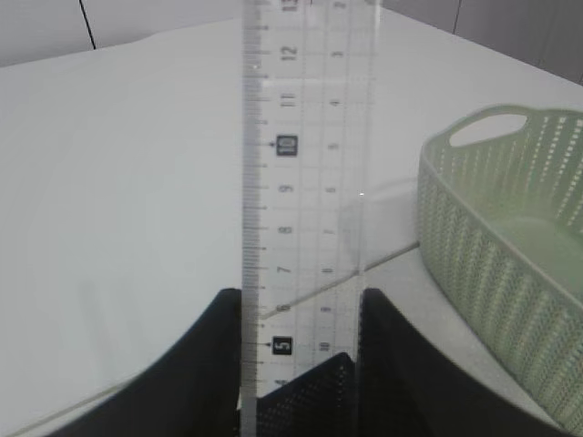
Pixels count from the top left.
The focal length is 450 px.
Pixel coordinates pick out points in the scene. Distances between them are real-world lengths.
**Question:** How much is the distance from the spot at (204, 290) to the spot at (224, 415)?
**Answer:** roughly 22.8 centimetres

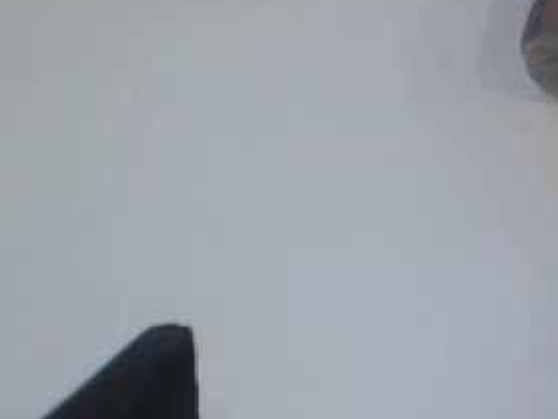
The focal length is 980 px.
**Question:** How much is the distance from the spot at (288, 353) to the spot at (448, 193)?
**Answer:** roughly 9.1 centimetres

